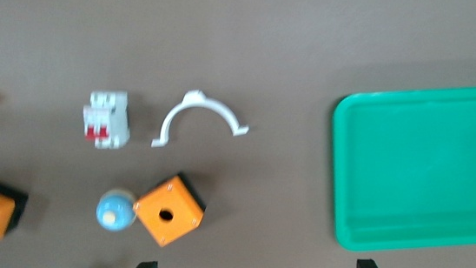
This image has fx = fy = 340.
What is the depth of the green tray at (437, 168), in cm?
57.3
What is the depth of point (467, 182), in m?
0.57
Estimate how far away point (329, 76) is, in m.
0.52
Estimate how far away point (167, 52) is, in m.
0.51
